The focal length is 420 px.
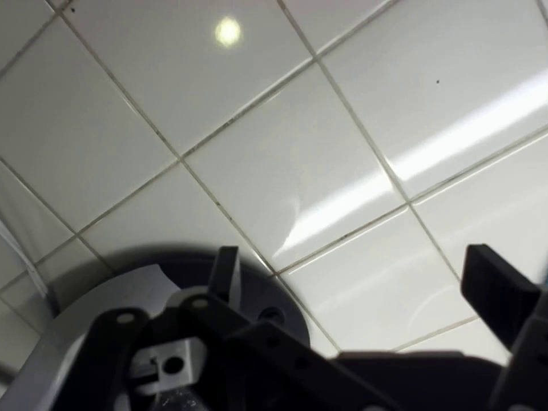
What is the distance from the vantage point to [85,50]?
261 mm

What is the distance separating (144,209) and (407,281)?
0.660 feet

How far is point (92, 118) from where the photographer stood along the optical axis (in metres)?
0.280

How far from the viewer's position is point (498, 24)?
8.94 inches

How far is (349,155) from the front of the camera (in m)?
0.271

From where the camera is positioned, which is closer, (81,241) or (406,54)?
(406,54)

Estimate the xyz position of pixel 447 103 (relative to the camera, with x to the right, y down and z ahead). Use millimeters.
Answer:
(103, -60, 249)

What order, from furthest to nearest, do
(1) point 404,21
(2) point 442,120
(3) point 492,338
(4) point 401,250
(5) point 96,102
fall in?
(3) point 492,338
(4) point 401,250
(5) point 96,102
(2) point 442,120
(1) point 404,21

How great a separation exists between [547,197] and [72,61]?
0.313m

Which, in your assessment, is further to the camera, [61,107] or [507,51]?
[61,107]

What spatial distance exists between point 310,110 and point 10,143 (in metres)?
0.213

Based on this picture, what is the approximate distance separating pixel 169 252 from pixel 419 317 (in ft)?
0.652

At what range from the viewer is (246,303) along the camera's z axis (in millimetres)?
316

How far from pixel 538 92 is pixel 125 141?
25.7 centimetres

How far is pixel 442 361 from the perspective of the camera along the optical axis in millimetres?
94

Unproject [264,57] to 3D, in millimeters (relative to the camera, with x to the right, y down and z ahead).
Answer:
(-6, -88, 250)

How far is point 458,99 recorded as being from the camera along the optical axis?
0.247m

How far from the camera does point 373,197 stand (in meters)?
0.282

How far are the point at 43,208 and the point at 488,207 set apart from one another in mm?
319

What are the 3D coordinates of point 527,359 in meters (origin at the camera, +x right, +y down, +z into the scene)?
(0.051, 0.031, 0.084)

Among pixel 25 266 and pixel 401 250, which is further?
pixel 25 266

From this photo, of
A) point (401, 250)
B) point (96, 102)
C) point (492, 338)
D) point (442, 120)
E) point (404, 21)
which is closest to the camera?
point (404, 21)

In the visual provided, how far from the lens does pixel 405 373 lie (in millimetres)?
90
